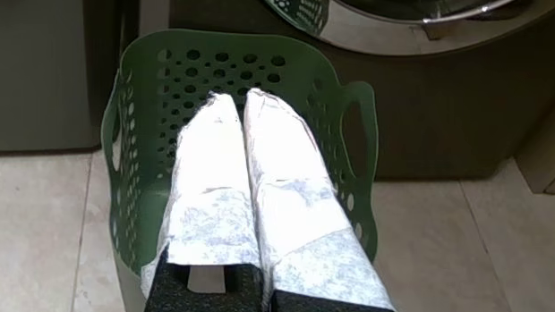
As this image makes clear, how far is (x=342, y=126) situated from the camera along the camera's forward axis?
0.774m

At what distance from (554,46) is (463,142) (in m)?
0.212

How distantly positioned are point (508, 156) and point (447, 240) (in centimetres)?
25.9

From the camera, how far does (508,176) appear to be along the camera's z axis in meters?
1.167

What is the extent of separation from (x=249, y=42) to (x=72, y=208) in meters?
0.398

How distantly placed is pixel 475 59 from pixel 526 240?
0.387 metres

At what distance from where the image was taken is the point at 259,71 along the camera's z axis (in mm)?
820

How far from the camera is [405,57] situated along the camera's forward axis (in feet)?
2.769

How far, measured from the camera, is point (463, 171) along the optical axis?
1095mm

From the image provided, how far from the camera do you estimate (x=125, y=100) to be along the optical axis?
73.3cm

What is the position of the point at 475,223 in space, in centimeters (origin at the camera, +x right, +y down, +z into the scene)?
(34.0, 11.7, 108.2)

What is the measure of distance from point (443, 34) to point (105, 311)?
60.2 cm

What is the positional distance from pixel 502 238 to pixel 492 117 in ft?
0.748

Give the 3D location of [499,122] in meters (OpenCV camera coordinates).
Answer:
(0.354, -0.055, 1.001)

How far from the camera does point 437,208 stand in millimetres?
1082

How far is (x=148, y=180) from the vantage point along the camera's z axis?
909 millimetres

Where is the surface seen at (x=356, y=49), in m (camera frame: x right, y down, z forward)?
(0.104, -0.146, 0.811)

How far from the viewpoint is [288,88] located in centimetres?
84.6
